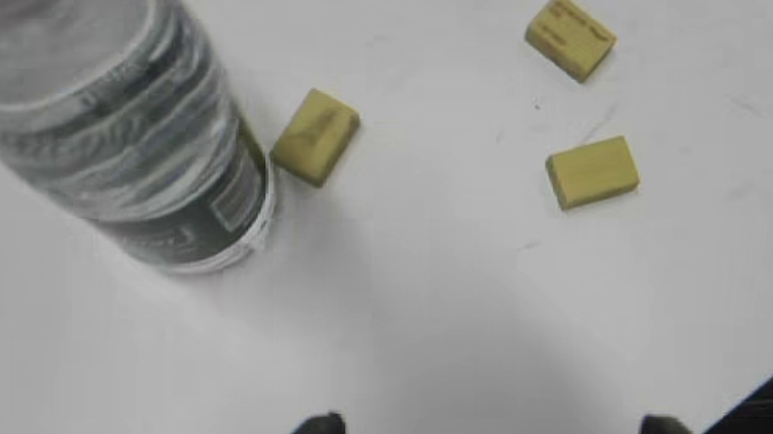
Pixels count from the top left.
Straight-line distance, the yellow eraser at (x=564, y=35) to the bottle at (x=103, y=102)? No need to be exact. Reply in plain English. I'd say 19 centimetres.
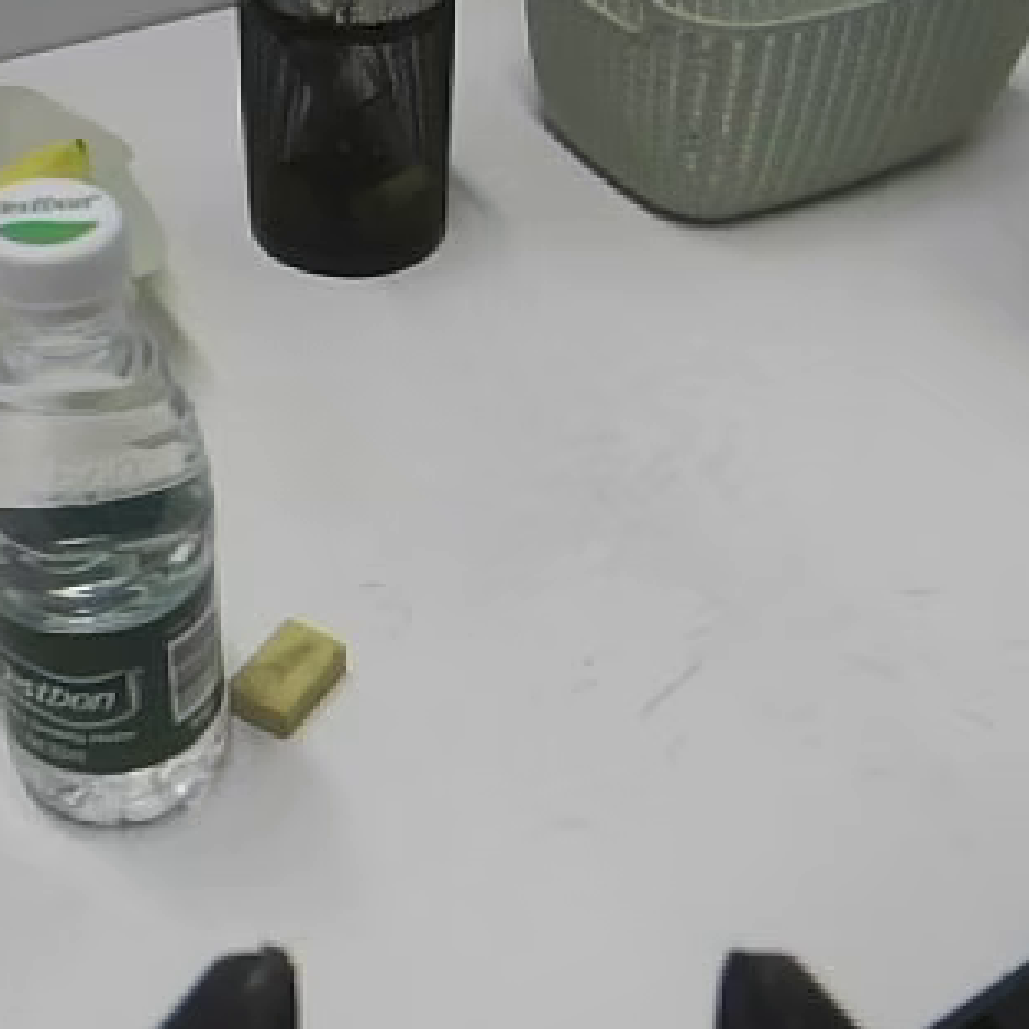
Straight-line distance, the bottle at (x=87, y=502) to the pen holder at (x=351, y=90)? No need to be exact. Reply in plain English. I'd say 27 centimetres.
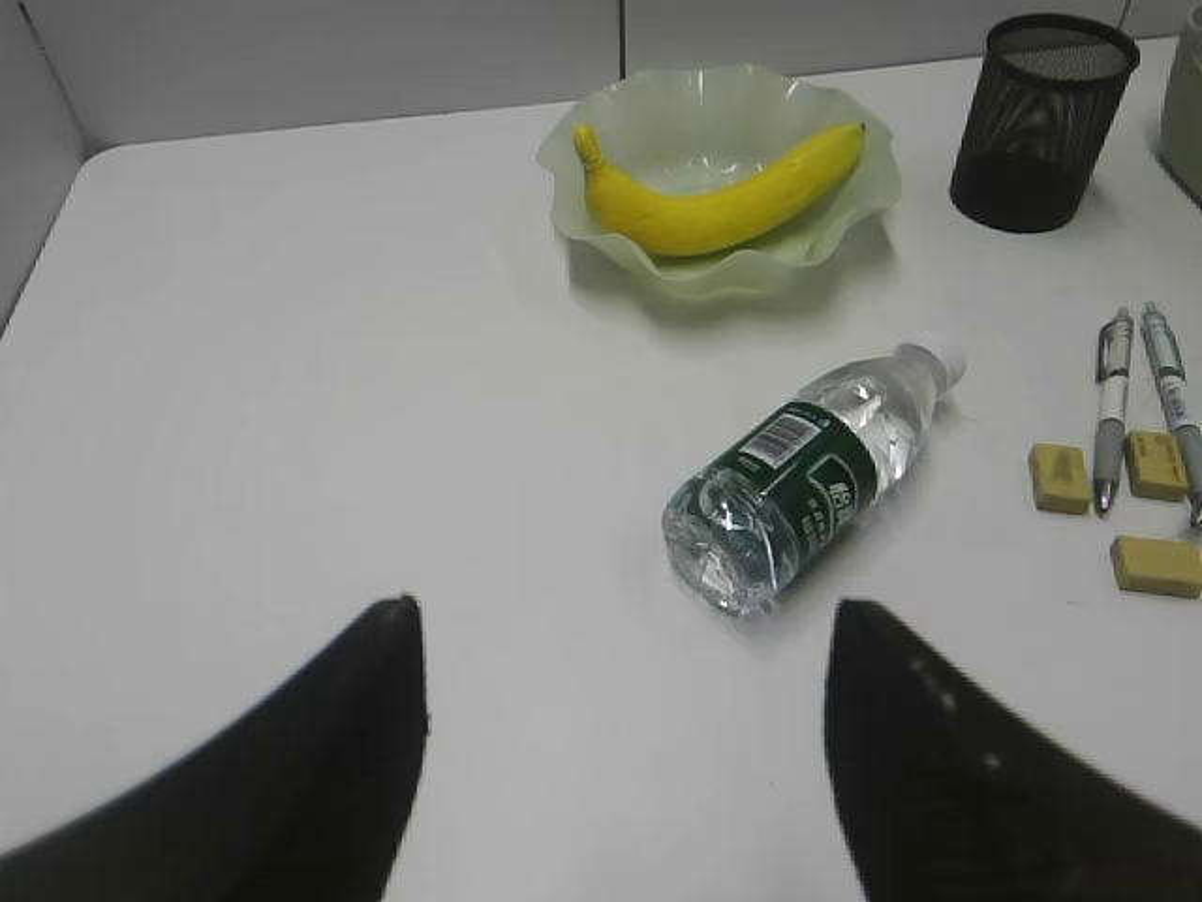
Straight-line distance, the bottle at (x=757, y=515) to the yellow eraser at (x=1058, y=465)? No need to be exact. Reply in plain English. I'd say 16 centimetres.
